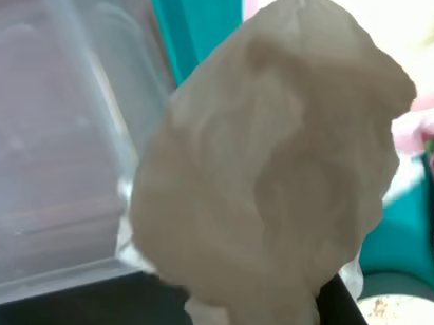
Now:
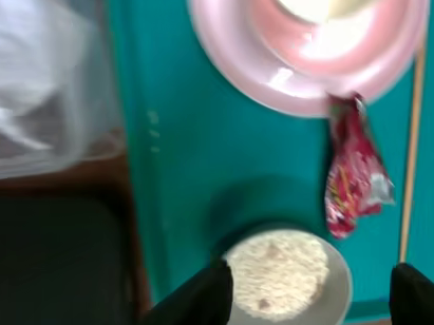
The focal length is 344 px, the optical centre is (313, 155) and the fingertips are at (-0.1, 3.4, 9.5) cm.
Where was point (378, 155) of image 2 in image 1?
out of view
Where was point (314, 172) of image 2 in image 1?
[417, 217]
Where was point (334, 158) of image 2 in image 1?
out of view
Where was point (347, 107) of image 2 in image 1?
out of view
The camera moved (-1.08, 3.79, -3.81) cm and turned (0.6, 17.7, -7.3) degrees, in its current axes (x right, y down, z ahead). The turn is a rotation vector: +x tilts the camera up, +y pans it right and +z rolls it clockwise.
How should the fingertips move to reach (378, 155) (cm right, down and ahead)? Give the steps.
Same point in image 1: out of view, so can't triangulate
Depth ≈ 29.0 cm
Right of the camera = (x − centre x) × depth / focal length = (378 − 313) × 29.0 / 344 = 5.5 cm
Down from the camera = (y − centre y) × depth / focal length = (155 − 155) × 29.0 / 344 = 0.0 cm
Offset = (right, down, depth) − fingertips = (5.5, 0.0, 29.0) − (-0.1, 3.4, 9.5) = (5.6, -3.4, 19.5) cm
Would closing now pinch that exact spot? no
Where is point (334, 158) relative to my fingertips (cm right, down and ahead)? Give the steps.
Same point in image 1: out of view, so can't triangulate
Depth ≈ 28.6 cm
Right of the camera = (x − centre x) × depth / focal length = (334 − 313) × 28.6 / 344 = 1.7 cm
Down from the camera = (y − centre y) × depth / focal length = (158 − 155) × 28.6 / 344 = 0.2 cm
Offset = (right, down, depth) − fingertips = (1.7, 0.2, 28.6) − (-0.1, 3.4, 9.5) = (1.8, -3.2, 19.1) cm
Would closing now pinch that exact spot? no
